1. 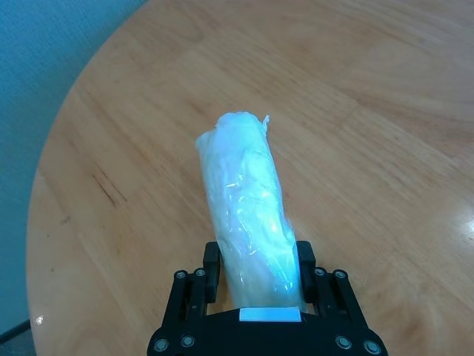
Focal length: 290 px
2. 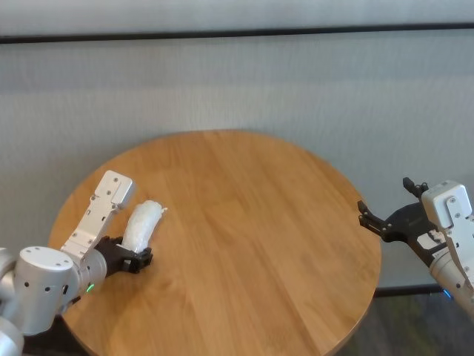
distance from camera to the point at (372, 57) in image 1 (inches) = 10
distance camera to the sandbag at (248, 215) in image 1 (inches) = 6
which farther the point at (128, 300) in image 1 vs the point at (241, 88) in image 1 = point at (241, 88) in image 1
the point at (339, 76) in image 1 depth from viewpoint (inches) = 10
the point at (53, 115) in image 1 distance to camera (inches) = 17
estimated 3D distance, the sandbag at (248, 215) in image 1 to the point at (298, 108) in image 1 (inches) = 5
